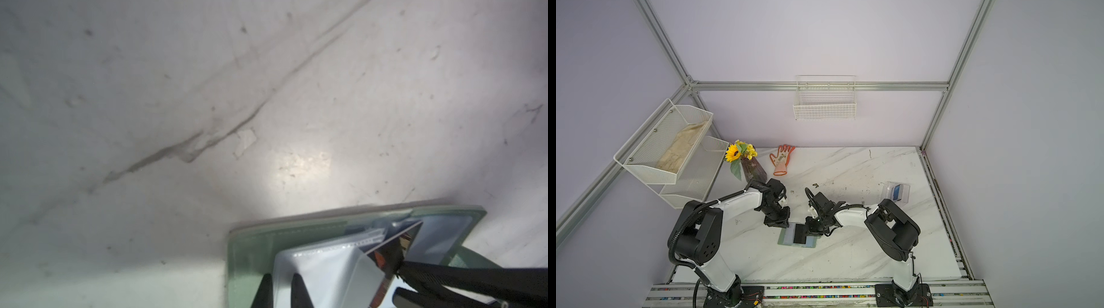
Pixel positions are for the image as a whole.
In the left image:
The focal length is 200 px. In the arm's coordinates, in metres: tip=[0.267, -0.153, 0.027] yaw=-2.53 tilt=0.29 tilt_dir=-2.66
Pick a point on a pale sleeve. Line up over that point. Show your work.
Pale sleeve: pixel (317, 274)
Going straight down, the gripper lands at: (281, 268)
Gap right in the picture ~ 0.020 m
Gap up in the picture ~ -0.013 m
Picture right, in the arm's axes = (cos(yaw), sin(yaw)) = (cos(-2.53), sin(-2.53)) = (-0.819, -0.574)
Picture up, in the arm's axes = (-sin(yaw), cos(yaw)) = (0.574, -0.819)
Move = gap right * picture right + gap up * picture up = 0.020 * (-0.819, -0.574) + (-0.013) * (0.574, -0.819) = (-0.024, -0.001) m
Target = tip + move = (0.267, -0.153) + (-0.024, -0.001) = (0.243, -0.154) m
Length of the move = sqrt((-0.024)**2 + (-0.001)**2) = 0.024 m
Lined up to begin with (within 0.02 m)? 0.024 >= 0.02, so no
